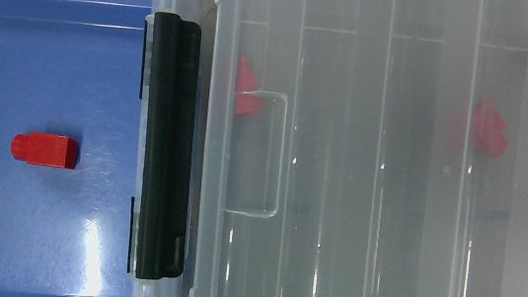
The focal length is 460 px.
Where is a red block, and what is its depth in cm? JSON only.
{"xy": [37, 149], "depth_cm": 44.5}
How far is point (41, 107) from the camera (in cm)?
47.4
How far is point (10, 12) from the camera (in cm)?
45.8
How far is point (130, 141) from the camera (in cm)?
47.9
